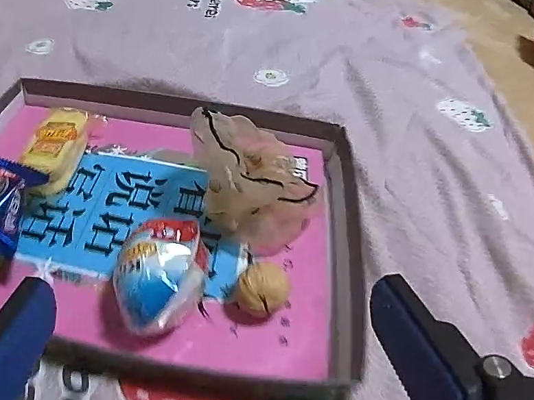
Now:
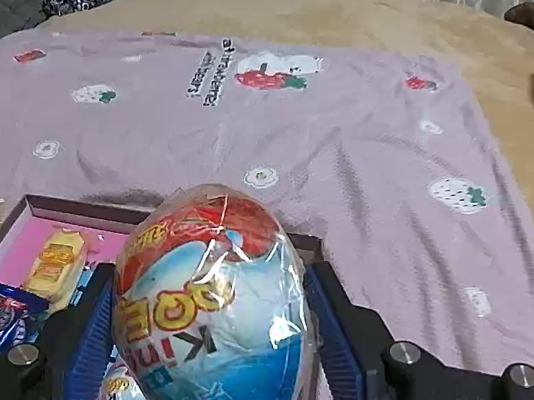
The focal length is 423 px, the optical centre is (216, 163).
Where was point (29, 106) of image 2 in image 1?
[21, 12]
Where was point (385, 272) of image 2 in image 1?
[405, 169]
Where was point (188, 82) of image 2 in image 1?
out of view
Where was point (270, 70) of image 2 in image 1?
out of view
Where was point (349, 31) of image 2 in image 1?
out of view
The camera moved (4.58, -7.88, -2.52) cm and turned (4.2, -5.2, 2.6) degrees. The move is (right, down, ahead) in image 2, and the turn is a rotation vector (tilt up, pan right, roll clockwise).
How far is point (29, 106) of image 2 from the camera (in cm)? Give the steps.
Same point in image 1: (21, 12)
Lens distortion: too large to triangulate
Depth by eye ≈ 60.1 cm
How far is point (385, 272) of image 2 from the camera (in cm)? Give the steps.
Same point in image 1: (405, 169)
Lens distortion: too large to triangulate
Depth by eye ≈ 36.1 cm
